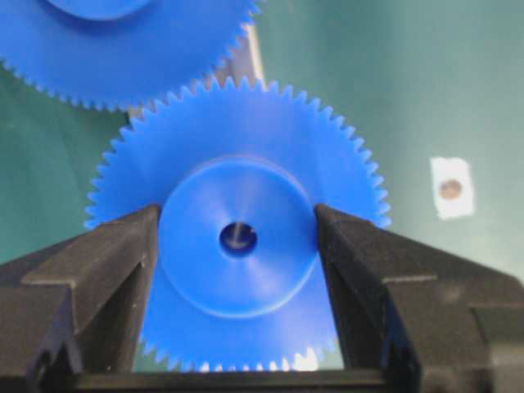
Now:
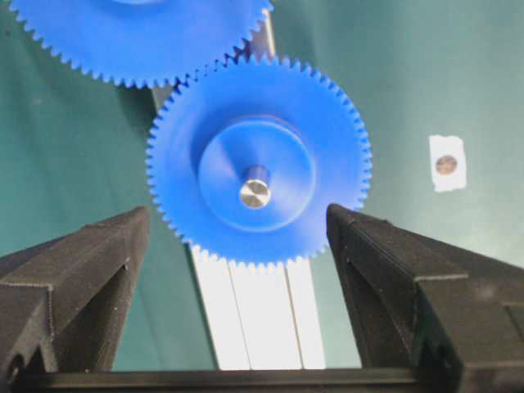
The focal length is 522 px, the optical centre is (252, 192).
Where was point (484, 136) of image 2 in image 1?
[491, 158]
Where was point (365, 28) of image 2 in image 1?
[360, 44]
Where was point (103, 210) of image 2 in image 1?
hidden
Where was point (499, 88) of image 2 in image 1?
[507, 106]
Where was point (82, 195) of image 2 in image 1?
[58, 225]
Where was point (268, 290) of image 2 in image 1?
hidden
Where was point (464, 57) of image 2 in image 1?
[469, 74]
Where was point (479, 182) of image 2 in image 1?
[486, 208]
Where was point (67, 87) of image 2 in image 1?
[39, 110]
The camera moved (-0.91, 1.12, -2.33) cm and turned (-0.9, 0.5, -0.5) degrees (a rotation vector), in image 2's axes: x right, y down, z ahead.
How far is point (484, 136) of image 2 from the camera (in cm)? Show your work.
Match in image 1: (491, 158)
Lens distortion: small
Without the rotation = (491, 158) rotated by (0.9, -0.5, 0.5) degrees = (486, 152)
Disparity in y = 152 − 136 = 16 px
Pixels from centre = 152 − 192 = -40 px
Depth = (focal length × move down − pixels from centre × move ahead) ÷ disparity = (522 × 1.12 − (-40) × (-2.33)) ÷ 16 = (584.64 − 93.2) ÷ 16 = 491.44 ÷ 16 = 30.7 cm
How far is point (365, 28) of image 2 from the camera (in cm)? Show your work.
Match in image 1: (360, 44)
Lens distortion: small
Without the rotation = (360, 44) rotated by (0.9, -0.5, 0.5) degrees = (357, 36)
Disparity in x = 357 − 365 = -8 px, too small to triangulate
Depth by eye ≈ 27.9 cm
